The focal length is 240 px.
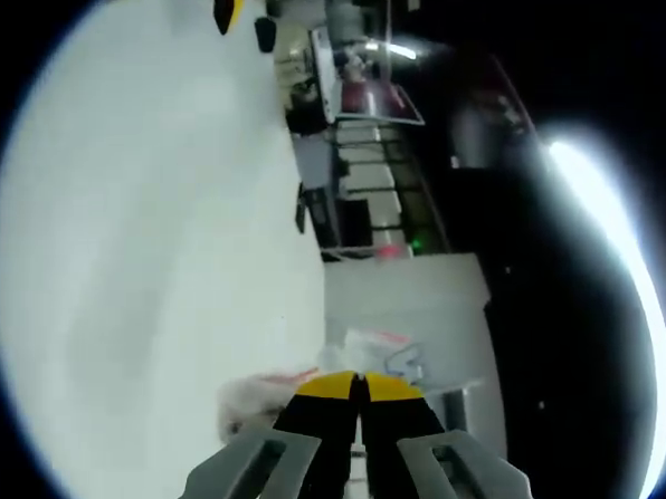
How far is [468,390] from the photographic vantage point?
2.079 meters

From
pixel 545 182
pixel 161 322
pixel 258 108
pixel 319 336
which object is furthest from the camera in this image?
pixel 545 182

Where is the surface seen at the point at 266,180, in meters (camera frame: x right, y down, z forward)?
(-0.141, -0.146, 0.472)

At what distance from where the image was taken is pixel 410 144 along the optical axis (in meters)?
4.773

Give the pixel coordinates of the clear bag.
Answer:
(367,353)

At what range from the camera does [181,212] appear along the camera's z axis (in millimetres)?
208

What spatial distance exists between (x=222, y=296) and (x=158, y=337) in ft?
0.412

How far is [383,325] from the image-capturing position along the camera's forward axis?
8.730 ft

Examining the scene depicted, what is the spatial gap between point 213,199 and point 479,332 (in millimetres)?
3145

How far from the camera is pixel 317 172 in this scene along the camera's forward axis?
2334 mm

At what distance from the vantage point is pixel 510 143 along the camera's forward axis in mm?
497

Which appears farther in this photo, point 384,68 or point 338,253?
point 384,68

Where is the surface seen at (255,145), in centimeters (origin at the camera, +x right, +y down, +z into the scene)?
(-15.1, -20.0, 40.8)

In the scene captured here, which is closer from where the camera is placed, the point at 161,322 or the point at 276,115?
the point at 161,322

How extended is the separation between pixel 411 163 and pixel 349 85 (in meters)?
4.493

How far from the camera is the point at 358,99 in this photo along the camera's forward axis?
23.65 inches

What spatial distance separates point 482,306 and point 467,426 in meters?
1.683

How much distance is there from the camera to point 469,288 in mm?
2749
